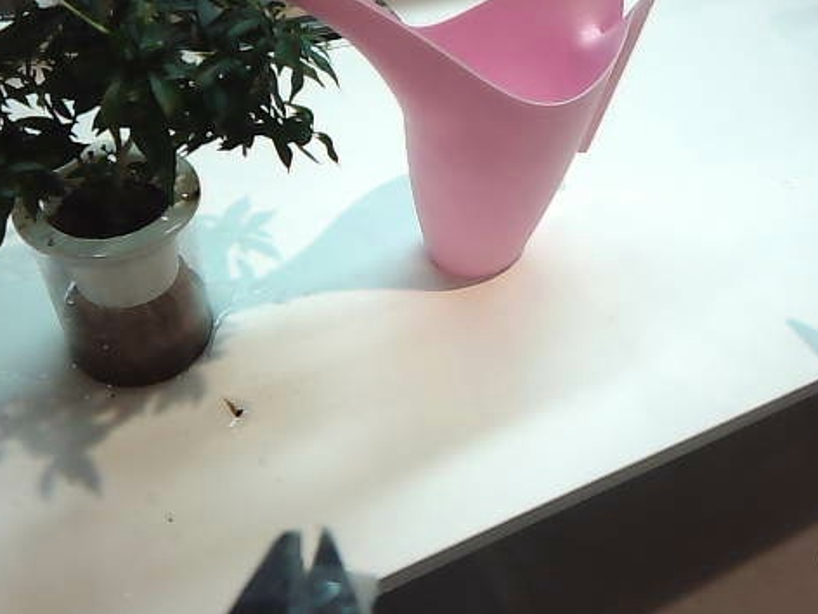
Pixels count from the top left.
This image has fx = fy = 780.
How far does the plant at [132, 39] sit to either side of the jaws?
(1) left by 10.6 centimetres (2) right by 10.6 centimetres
1
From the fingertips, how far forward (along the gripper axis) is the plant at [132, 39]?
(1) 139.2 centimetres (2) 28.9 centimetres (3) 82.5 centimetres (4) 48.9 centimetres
2
